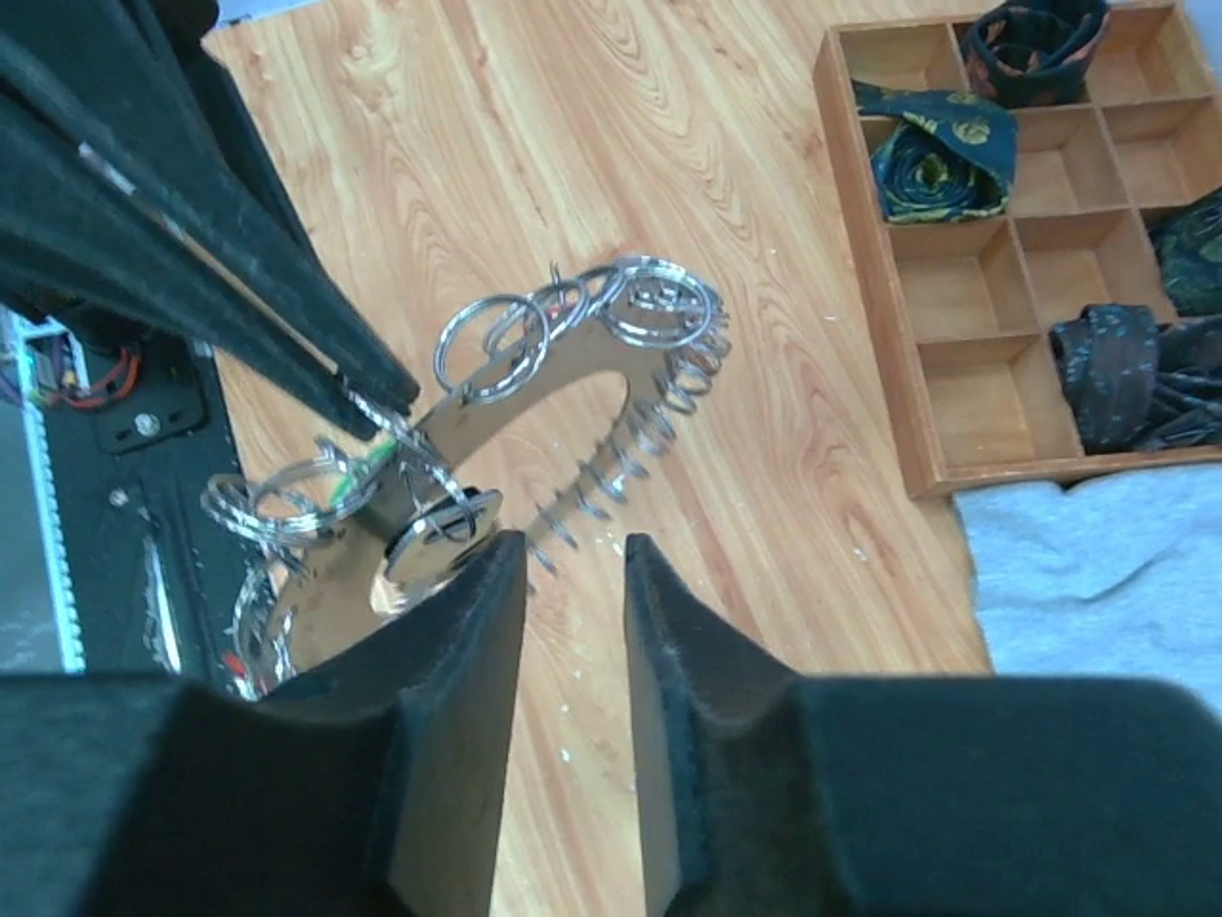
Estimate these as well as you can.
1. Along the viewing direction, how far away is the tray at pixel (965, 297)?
~20.4 inches
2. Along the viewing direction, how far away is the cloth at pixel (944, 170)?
~19.8 inches
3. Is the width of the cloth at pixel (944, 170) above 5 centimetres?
yes
